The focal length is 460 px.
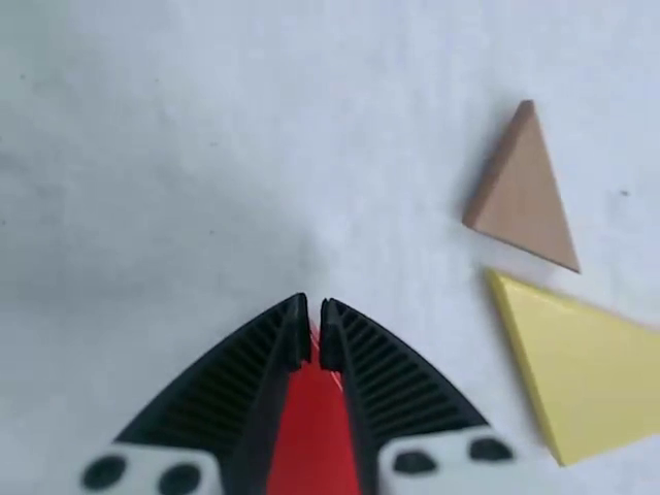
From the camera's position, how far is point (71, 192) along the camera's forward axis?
0.126 metres

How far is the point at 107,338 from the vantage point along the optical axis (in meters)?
0.138

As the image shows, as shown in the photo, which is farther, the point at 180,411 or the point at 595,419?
the point at 595,419

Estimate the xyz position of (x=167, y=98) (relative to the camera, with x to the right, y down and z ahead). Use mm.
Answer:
(-44, -38, 120)

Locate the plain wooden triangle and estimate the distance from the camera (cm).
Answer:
(524,190), 11.9 cm

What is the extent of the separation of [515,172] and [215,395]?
88 mm

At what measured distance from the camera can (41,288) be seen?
5.27 inches

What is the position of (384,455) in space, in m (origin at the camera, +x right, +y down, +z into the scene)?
(0.007, 0.034, 0.077)

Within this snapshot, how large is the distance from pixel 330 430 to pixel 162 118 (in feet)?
0.333

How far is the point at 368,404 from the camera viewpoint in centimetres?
9.2

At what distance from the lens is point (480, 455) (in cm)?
7.8

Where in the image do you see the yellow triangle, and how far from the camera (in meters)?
(578, 361), 0.132 meters

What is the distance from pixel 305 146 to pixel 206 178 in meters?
0.028

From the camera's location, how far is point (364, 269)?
5.24 inches

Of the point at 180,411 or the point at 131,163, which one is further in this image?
the point at 131,163

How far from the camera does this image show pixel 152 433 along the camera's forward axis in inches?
3.29

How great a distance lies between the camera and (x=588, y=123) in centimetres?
12.2

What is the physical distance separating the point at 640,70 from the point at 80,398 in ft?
0.602

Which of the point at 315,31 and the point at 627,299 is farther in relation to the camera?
the point at 627,299
